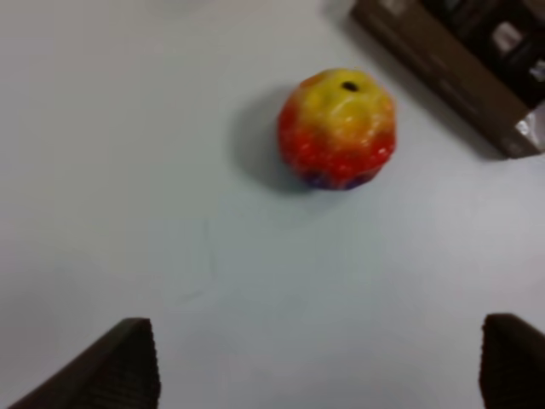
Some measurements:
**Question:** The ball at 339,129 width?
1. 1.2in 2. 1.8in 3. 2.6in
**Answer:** 3

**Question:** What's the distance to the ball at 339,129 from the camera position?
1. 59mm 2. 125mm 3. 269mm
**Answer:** 3

